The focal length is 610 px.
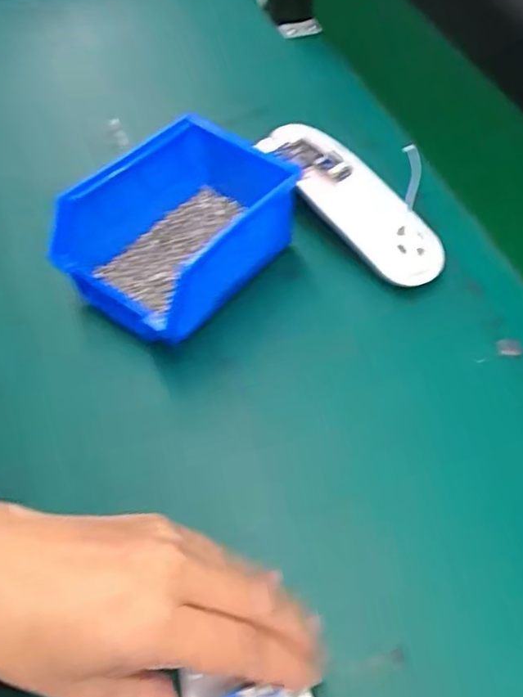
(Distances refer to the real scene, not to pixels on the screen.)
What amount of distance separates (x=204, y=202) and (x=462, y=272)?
8.09 inches

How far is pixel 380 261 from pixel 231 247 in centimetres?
11.0

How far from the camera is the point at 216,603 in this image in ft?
0.815

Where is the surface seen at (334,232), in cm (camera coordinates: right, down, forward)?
(5.8, -8.7, 43.4)

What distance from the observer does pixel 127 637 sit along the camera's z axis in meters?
0.234

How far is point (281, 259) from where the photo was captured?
1.488 feet

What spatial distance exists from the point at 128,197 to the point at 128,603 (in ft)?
0.950

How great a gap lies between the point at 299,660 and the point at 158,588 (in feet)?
0.220

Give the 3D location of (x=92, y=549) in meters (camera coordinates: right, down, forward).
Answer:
(-0.059, 0.075, 0.255)

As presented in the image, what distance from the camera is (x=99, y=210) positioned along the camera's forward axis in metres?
0.434

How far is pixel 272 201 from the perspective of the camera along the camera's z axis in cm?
40.1

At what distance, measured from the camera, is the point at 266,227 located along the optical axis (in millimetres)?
414

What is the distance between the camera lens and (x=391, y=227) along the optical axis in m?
0.421

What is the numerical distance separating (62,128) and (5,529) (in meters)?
0.420

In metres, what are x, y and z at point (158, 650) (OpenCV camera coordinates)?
(-0.032, 0.106, 0.235)

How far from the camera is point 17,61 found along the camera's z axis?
0.630 metres

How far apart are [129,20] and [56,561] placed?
0.614m

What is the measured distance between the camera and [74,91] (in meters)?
0.634
